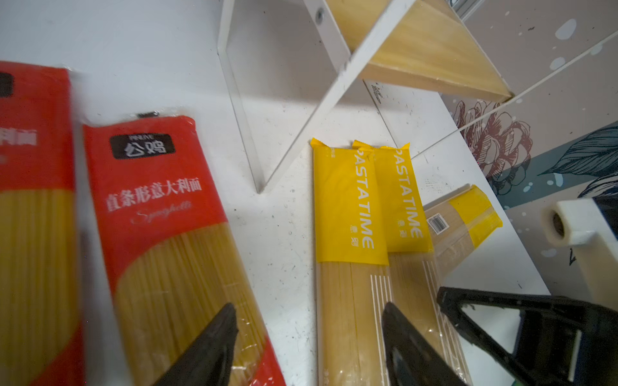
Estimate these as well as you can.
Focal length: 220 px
(1) To make space for a caption beside the red pack seen at 177,275, away from the yellow PASTATIME pack seen at 351,240, should the image be padded on the right or left edge?
Solution: left
(2) Dragging both straight at the camera, does the yellow PASTATIME pack seen at 351,240 reach it after the red pack seen at 177,275?
Solution: yes
(3) Suppose a depth sensor read the red pack seen at 177,275 as exactly as far away as the yellow PASTATIME pack seen at 351,240, and the reading for the yellow PASTATIME pack seen at 351,240 was accurate. Was the reading for the red pack seen at 177,275 too low or too high?
Solution: too high
(4) Which direction, left or right, must x grow across the image so that the red pack seen at 177,275 gets a larger x than the yellow PASTATIME pack seen at 351,240?
Solution: left
